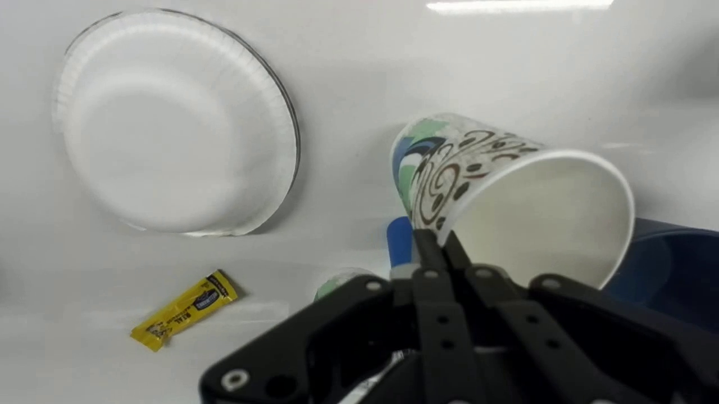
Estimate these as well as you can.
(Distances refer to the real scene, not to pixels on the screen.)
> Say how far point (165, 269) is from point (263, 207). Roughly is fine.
121 millimeters
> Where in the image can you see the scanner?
I can't tell, because I don't see any scanner.
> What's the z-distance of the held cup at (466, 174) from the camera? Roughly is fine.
Approximately 162 millimeters.
